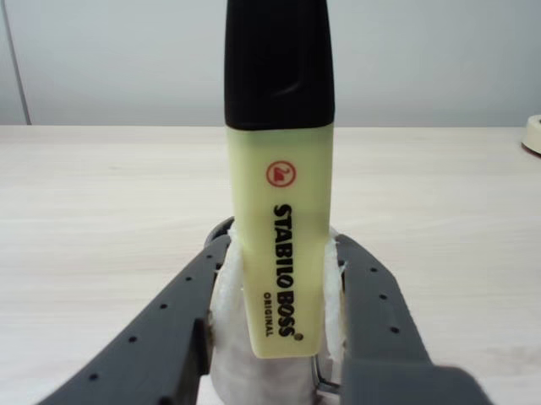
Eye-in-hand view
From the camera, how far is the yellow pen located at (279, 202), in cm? Around 10.2 cm.
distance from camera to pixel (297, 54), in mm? Around 83 mm.
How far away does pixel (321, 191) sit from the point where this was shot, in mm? Around 101 mm.
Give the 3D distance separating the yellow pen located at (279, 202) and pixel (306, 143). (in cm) Around 2.2 cm.
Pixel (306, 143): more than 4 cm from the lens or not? Yes.
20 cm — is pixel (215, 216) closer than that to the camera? No.
